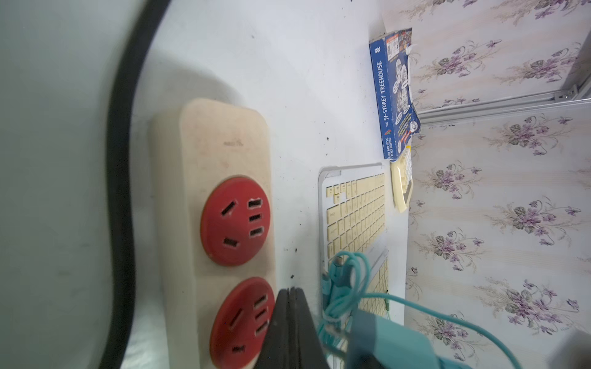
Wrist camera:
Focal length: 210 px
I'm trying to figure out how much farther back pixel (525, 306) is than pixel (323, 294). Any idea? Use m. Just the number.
0.345
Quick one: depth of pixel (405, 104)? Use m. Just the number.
0.421
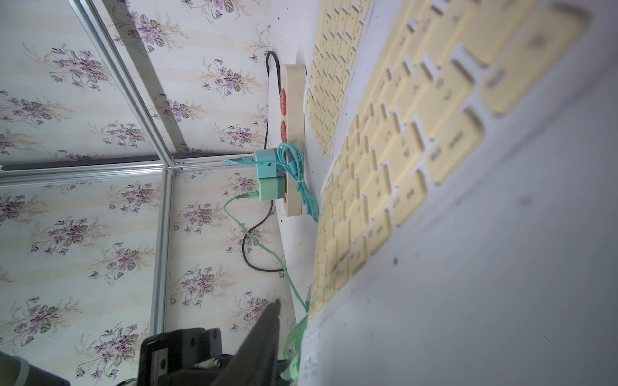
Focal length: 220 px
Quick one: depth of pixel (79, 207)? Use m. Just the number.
0.746
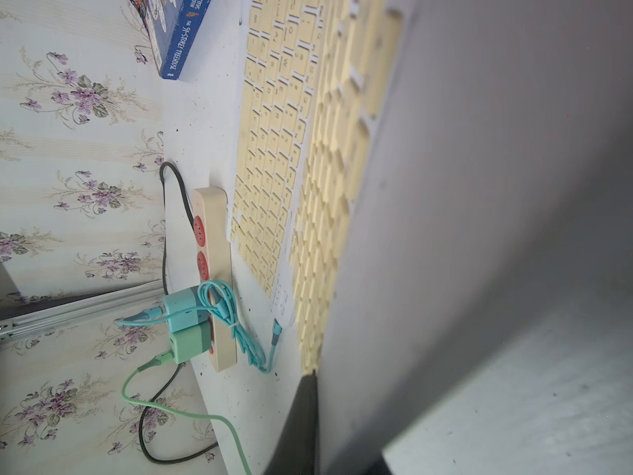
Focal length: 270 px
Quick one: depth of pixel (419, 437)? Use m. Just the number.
0.158
